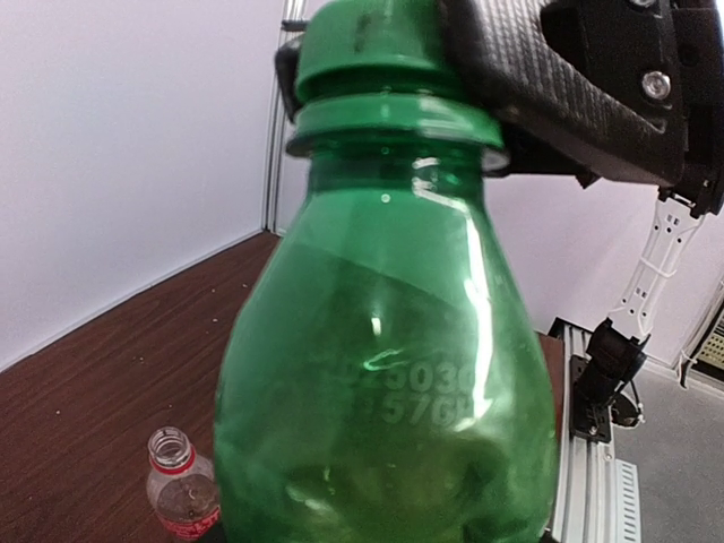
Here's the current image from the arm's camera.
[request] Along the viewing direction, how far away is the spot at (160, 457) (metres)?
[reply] 0.197 m, roughly.
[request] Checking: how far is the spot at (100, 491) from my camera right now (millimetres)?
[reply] Depth: 281 mm.
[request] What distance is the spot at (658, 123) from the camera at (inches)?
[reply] Roughly 2.4 in.
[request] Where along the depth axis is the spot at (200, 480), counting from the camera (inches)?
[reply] It's roughly 8.7 in from the lens.
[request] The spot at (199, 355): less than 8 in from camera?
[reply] Nope.
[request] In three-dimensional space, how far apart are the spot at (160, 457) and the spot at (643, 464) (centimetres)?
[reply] That's roughly 59.1 cm.
